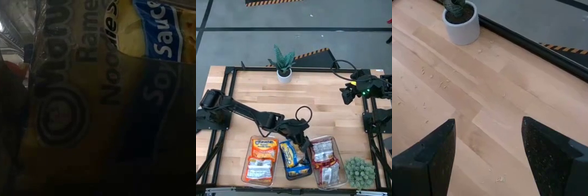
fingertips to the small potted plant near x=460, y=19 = 0.42 m
